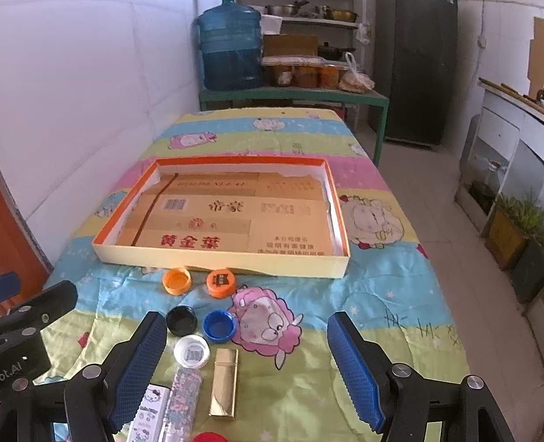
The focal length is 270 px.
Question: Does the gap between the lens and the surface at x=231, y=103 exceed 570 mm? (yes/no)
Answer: yes

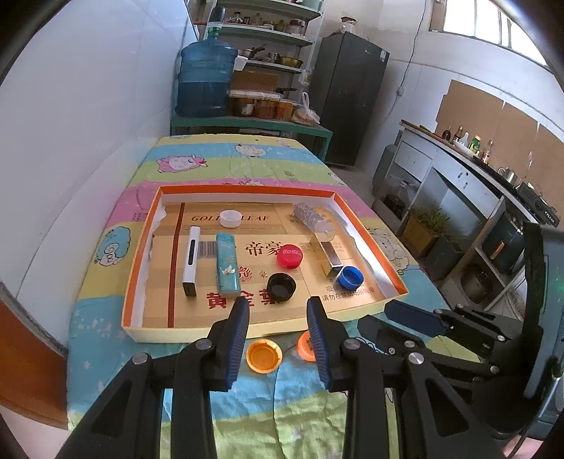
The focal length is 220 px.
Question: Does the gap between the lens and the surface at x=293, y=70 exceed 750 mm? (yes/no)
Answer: yes

